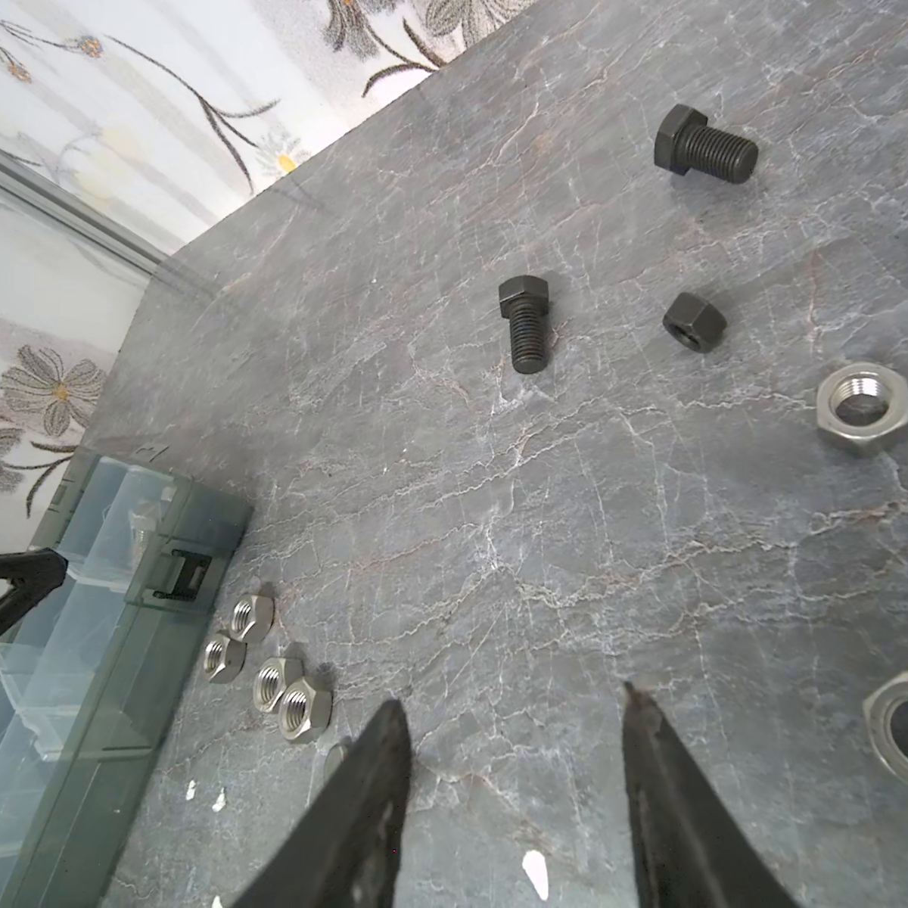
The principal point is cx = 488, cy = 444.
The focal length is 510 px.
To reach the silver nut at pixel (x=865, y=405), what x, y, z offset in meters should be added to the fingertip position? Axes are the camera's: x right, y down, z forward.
(0.109, -0.059, 0.063)
